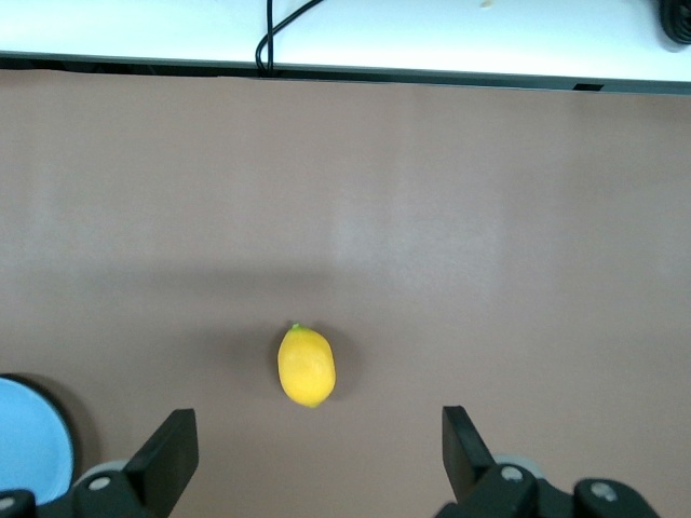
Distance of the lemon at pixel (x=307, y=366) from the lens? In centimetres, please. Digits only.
43.6
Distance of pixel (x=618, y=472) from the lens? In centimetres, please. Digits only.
49.3
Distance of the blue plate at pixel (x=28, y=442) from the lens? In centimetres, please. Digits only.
47.9
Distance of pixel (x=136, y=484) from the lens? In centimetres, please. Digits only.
11.1
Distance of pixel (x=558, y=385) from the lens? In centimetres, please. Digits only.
49.3
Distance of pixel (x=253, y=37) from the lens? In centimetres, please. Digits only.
49.6
